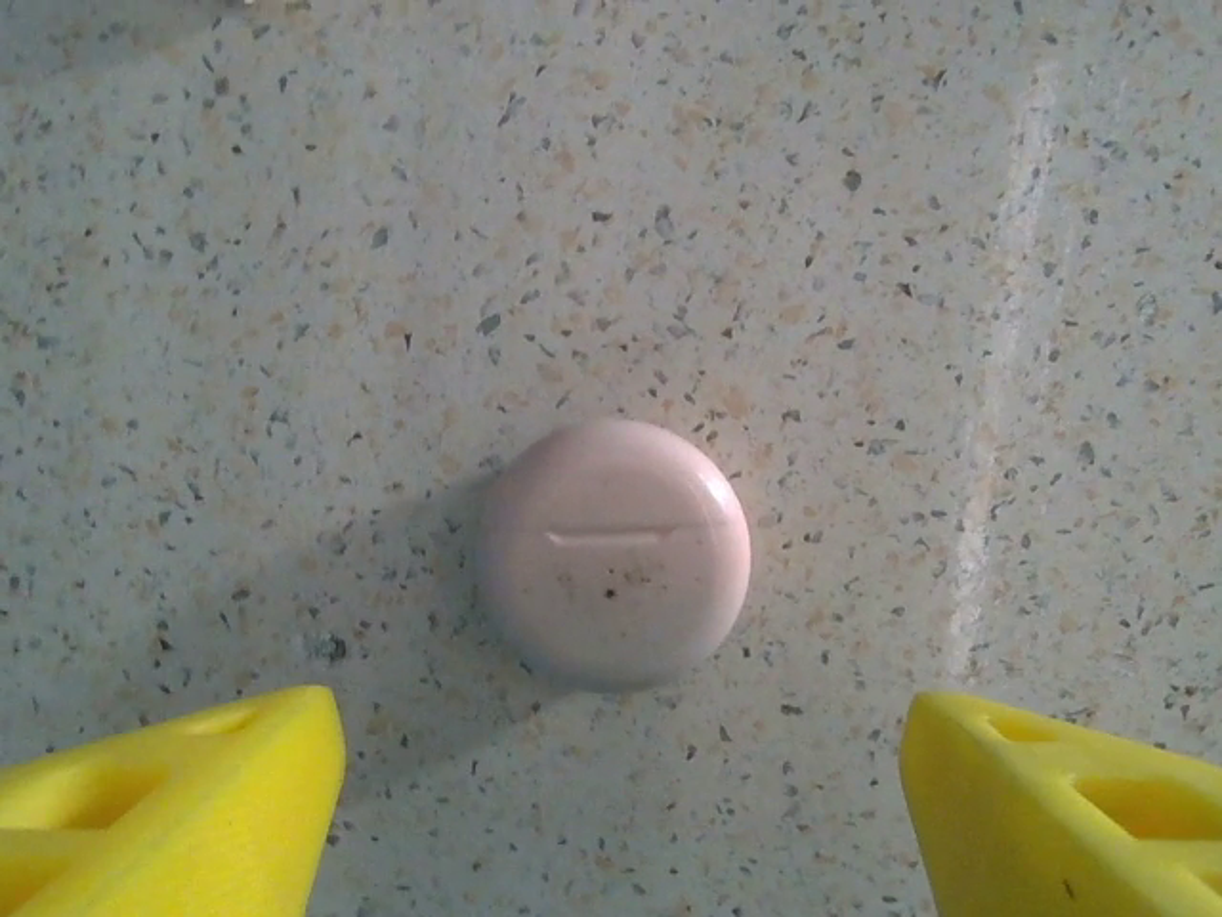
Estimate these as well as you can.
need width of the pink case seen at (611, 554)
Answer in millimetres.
48mm wide.
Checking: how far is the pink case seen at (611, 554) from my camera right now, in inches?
Looks like 4.9in.
